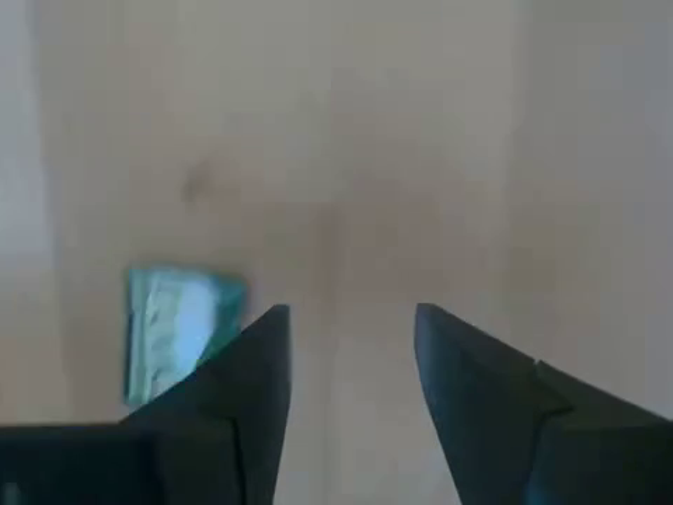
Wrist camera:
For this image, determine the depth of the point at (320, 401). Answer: 0.146 m, roughly.
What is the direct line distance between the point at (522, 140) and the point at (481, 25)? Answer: Straight line: 0.032 m.
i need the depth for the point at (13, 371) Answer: Its depth is about 0.156 m.
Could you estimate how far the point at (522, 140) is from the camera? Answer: Close to 0.125 m.
